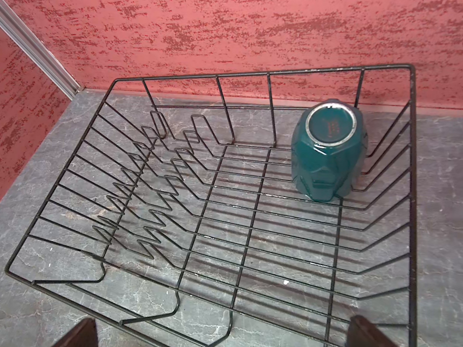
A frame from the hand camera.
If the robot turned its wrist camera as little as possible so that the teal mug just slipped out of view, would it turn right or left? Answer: Left.
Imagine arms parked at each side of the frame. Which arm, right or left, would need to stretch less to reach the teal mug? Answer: Right.
